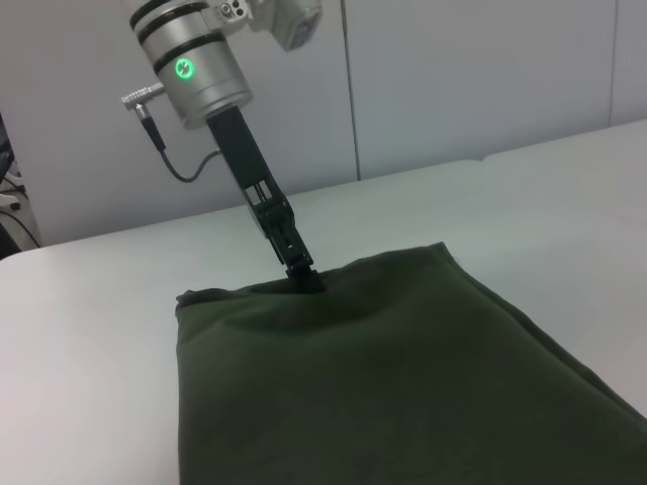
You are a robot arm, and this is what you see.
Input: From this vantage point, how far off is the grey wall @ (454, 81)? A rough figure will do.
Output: The distance from the camera to the grey wall @ (454, 81) is 81 cm.
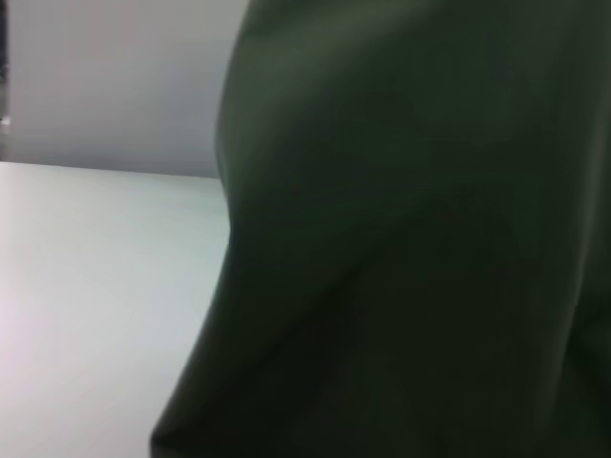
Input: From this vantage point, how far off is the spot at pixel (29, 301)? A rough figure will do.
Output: The distance from the camera to the spot at pixel (29, 301) is 36 cm.
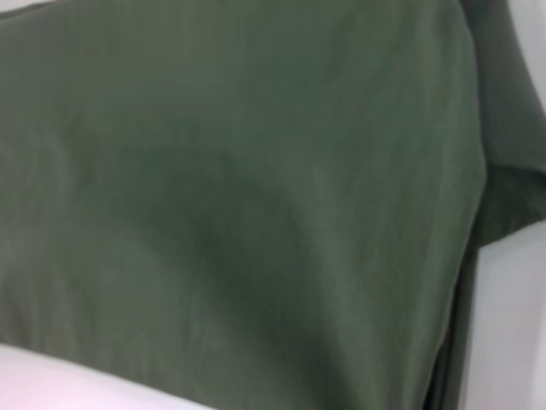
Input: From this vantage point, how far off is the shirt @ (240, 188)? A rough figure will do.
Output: The distance from the camera to the shirt @ (240, 188) is 27 cm.
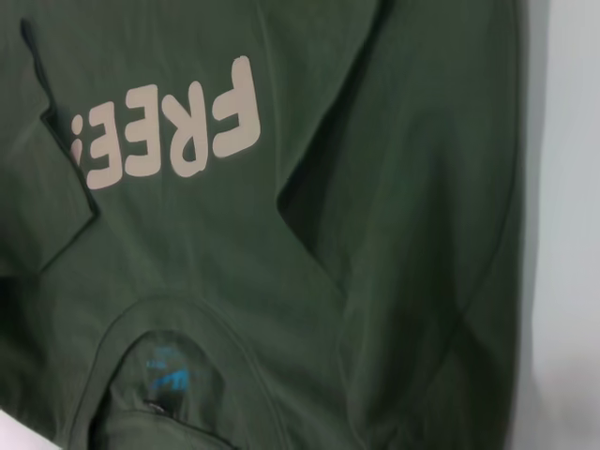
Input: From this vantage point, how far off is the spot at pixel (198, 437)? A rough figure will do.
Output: The distance from the camera to the spot at pixel (198, 437) is 31 cm.
